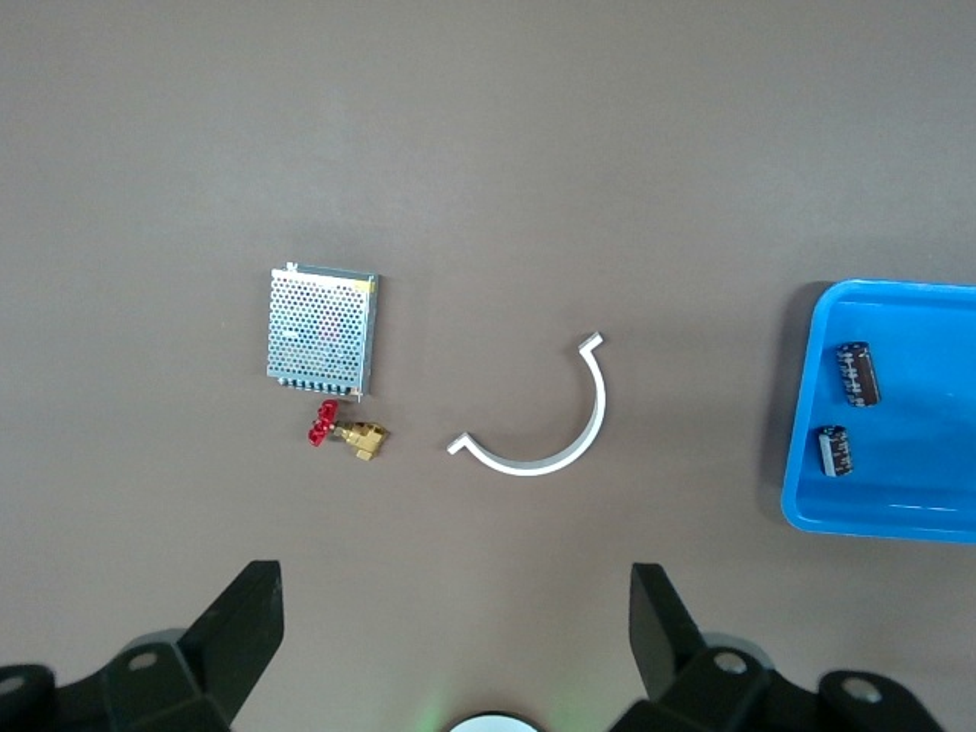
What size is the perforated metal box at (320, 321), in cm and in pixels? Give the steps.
Real size ~ 12.6 cm
Edge pixels: (314, 391), (326, 268)
Size in the image = sqrt((326 - 314)**2 + (391 - 268)**2) = 124 px
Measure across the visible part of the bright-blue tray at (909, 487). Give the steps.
Real size ~ 26.4 cm
Edge pixels: (878, 535), (893, 283)
Size in the image = sqrt((893 - 878)**2 + (535 - 283)**2) = 252 px
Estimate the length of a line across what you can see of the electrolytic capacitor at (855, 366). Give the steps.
Real size ~ 6.5 cm
Edge pixels: (850, 344), (866, 406)
Size in the image = sqrt((866 - 850)**2 + (406 - 344)**2) = 64 px
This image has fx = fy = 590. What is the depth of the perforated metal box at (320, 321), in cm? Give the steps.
Distance = focal length * real size / size in the image = 590 * 12.6 / 124 = 60.0 cm
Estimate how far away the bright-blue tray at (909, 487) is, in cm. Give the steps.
Distance = focal length * real size / size in the image = 590 * 26.4 / 252 = 61.8 cm
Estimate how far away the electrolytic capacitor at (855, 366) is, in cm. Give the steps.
Distance = focal length * real size / size in the image = 590 * 6.5 / 64 = 59.9 cm
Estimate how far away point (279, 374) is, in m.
0.607
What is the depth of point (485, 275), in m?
0.610
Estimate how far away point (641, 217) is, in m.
0.591
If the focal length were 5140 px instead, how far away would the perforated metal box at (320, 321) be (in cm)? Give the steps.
Distance = focal length * real size / size in the image = 5140 * 12.6 / 124 = 522.3 cm
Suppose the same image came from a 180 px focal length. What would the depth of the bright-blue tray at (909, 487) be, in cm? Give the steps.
Distance = focal length * real size / size in the image = 180 * 26.4 / 252 = 18.9 cm
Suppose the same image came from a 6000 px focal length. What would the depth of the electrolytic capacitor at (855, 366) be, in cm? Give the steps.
Distance = focal length * real size / size in the image = 6000 * 6.5 / 64 = 609.4 cm
